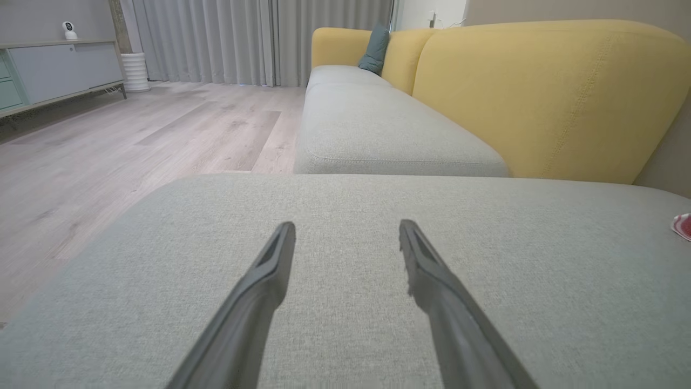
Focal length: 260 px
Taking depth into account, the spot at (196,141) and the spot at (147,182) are 0.531 m apart.
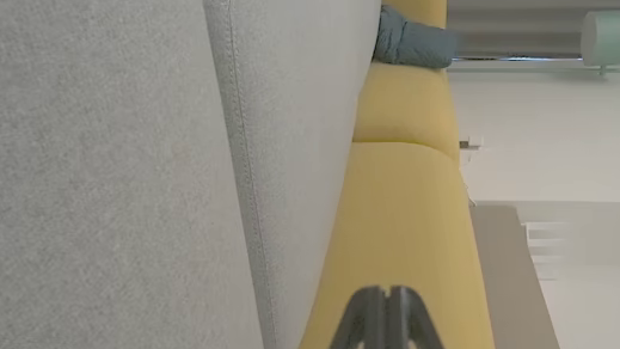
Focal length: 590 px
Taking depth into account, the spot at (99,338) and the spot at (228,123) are 0.411 m apart.
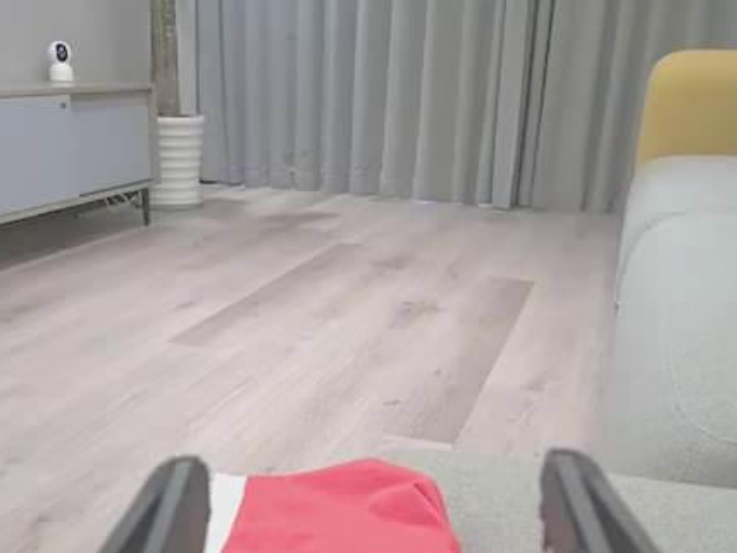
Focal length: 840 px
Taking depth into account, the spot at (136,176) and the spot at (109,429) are 1.843 m apart.
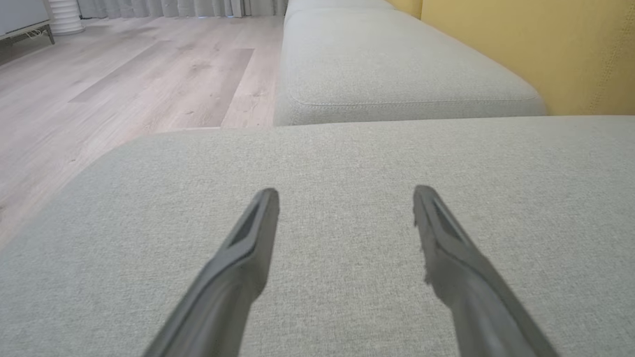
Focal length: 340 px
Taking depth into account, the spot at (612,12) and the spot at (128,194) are 0.802 m apart.
